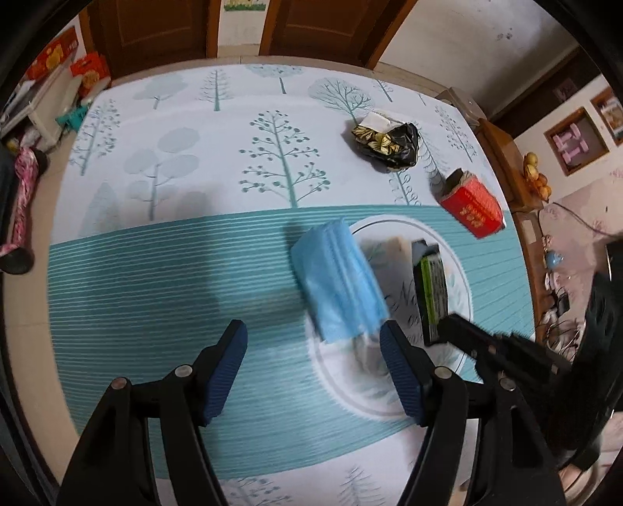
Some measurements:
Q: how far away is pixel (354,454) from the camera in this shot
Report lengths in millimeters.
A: roughly 167mm
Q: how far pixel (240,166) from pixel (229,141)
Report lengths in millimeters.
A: roughly 35mm
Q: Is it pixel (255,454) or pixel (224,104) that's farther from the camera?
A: pixel (224,104)
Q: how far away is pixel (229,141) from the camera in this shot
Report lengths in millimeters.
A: roughly 204mm
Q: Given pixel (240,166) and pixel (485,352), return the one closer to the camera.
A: pixel (485,352)
